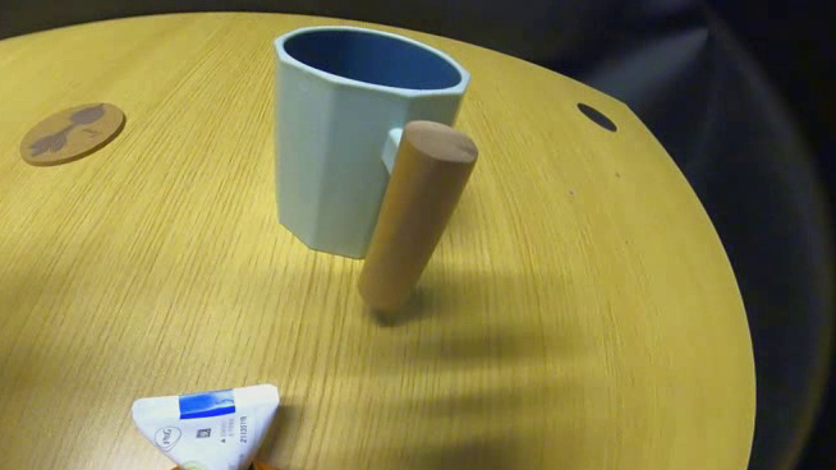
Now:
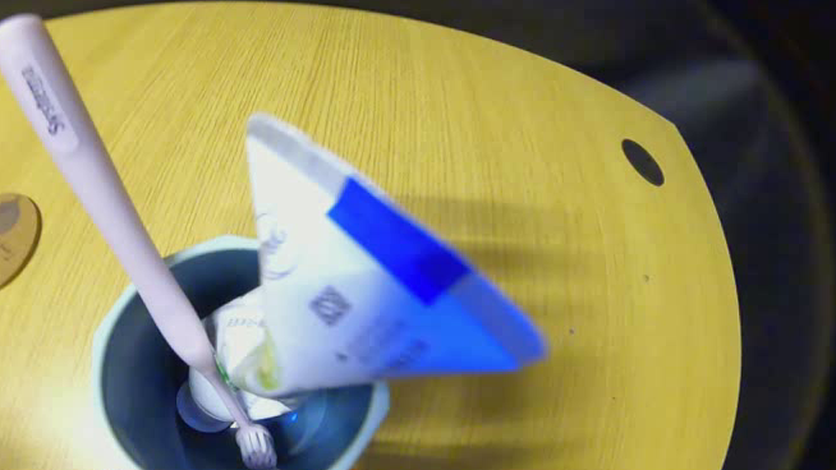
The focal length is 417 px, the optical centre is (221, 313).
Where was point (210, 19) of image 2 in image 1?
[248, 22]
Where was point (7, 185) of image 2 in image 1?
[91, 98]
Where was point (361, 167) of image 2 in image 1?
hidden
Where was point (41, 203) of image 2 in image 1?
[124, 108]
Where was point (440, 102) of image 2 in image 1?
hidden
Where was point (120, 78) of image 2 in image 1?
[183, 48]
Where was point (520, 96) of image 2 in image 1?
[491, 73]
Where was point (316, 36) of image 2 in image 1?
hidden
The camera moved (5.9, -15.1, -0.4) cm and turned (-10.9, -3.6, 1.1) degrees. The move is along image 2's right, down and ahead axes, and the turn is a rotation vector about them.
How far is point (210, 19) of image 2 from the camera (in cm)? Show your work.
In image 1: (248, 22)
Lens distortion: too large to triangulate
Depth by eye ~ 31.1 cm
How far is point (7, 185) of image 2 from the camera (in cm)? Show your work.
In image 1: (91, 98)
Lens distortion: too large to triangulate
Depth by eye ~ 27.0 cm
